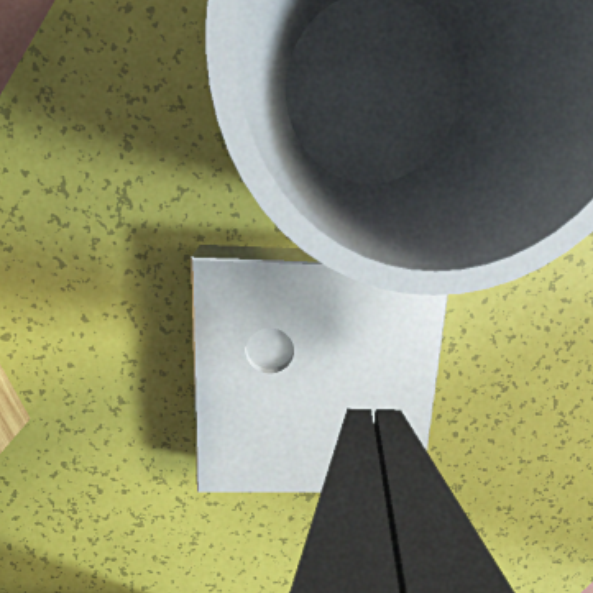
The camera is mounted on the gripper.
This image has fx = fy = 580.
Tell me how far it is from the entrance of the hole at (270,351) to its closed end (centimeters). 0.3
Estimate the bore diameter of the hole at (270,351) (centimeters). 1.1
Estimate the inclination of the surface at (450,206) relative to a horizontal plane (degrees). 83
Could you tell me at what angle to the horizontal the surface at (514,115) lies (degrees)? 81
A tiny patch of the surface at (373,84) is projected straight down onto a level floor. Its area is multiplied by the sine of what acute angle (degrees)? 90
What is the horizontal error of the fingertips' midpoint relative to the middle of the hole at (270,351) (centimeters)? 1.9
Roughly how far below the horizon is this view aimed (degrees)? 75
